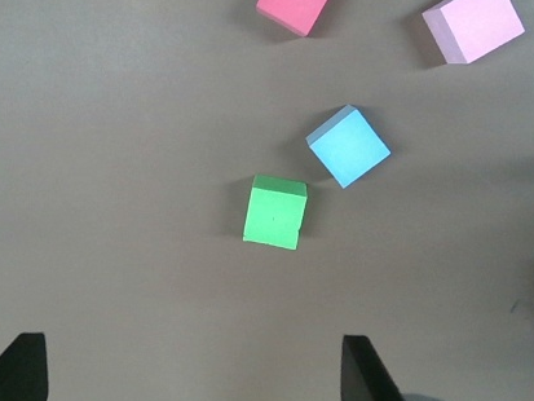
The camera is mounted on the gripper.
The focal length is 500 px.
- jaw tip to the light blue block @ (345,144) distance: 39.1 cm
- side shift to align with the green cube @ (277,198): 6.5 cm to the right
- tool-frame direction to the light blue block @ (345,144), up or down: up
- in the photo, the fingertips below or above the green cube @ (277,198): below
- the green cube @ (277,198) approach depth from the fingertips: 37.5 cm
